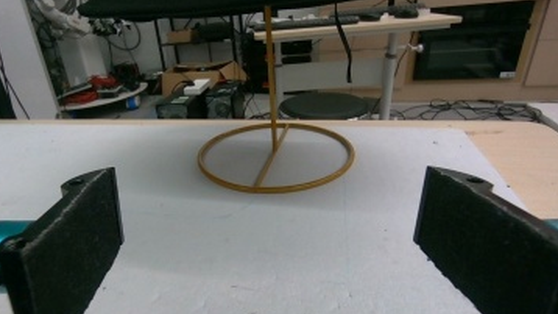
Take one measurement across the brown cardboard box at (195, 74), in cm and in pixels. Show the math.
Physical size ≈ 61.3 cm
Opposite edges: (163, 81), (238, 67)
Size in pixels = √((238 − 163)² + (81 − 67)²) = 76 px
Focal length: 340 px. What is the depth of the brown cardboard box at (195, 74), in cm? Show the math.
Distance = focal length × physical size ÷ size in pixels = 340 × 61.3 ÷ 76 = 274.2 cm
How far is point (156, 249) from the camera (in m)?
0.236
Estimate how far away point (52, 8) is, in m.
2.336
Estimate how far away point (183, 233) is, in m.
0.249
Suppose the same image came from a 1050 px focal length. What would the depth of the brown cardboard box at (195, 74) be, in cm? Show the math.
Distance = focal length × physical size ÷ size in pixels = 1050 × 61.3 ÷ 76 = 846.9 cm
